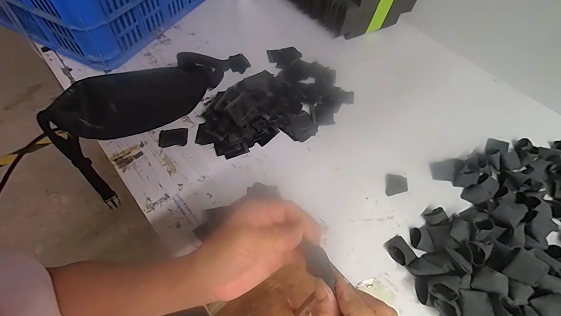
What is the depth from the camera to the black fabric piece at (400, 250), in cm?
45.8
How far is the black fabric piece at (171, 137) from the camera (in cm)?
55.0
